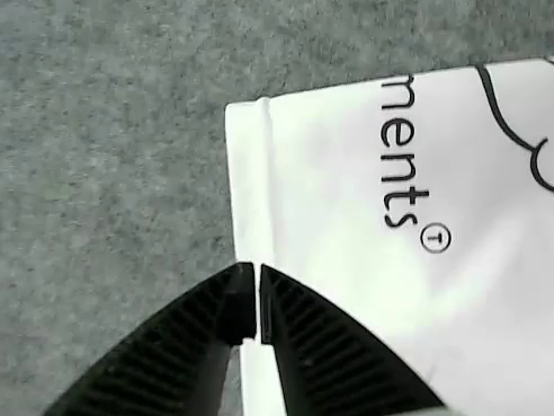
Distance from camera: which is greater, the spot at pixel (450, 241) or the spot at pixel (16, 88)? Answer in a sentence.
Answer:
Checking the spot at pixel (450, 241) against the spot at pixel (16, 88), the farther from the camera turns out to be the spot at pixel (16, 88).
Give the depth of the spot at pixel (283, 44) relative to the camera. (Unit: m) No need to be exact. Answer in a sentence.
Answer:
In this image, the depth of the spot at pixel (283, 44) is roughly 0.22 metres.
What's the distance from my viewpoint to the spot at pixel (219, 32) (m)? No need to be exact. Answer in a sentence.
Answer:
The depth of the spot at pixel (219, 32) is 0.23 metres.
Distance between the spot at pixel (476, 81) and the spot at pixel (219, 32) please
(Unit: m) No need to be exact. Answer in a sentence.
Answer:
The spot at pixel (476, 81) and the spot at pixel (219, 32) are 0.11 metres apart.
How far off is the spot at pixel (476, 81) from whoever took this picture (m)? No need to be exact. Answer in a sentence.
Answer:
The spot at pixel (476, 81) sits 0.21 metres from the camera.
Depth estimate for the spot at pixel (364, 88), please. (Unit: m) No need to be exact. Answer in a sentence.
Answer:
The distance from the camera to the spot at pixel (364, 88) comes out to 0.22 metres.
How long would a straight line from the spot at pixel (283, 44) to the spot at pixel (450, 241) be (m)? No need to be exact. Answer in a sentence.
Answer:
The spot at pixel (283, 44) and the spot at pixel (450, 241) are 0.11 metres apart.
